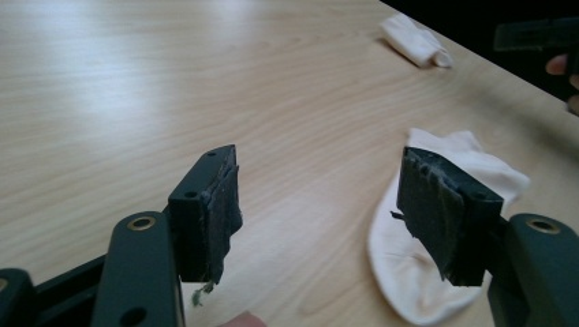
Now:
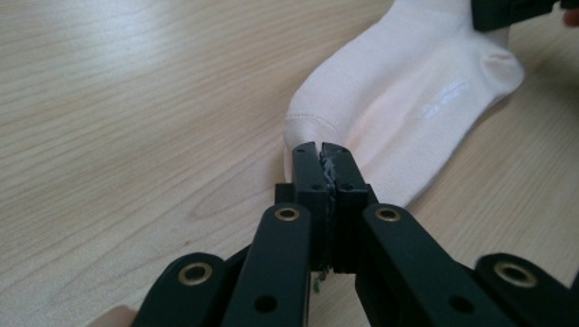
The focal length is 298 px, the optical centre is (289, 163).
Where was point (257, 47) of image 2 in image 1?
[319, 150]
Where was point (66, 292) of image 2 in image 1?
out of view
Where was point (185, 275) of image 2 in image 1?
on the gripper
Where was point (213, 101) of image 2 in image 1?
[296, 200]
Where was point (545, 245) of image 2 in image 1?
out of view
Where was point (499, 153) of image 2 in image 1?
hidden
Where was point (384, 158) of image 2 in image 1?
hidden
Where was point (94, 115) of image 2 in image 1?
hidden
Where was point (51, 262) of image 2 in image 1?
out of view
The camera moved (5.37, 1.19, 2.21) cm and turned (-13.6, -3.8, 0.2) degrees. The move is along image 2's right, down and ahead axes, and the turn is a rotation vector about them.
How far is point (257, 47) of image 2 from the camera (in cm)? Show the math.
In image 1: (319, 150)
Lens distortion: small
Corrected for the turn = (319, 150) rotated by (13.6, 3.8, -0.2) degrees = (341, 76)
Parallax in x = 341 - 257 = 84 px
Pixels from centre = 341 - 289 = 52 px
Depth = (focal length * move right - pixels from centre * move ahead) / parallax = (298 * 5.37 - 52 * 2.21) / 84 = (1600.26 - 114.92) / 84 = 1485.34 / 84 = 17.7 cm
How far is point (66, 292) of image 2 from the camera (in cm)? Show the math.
In image 1: out of view, so can't triangulate
Depth by eye ~ 9.8 cm
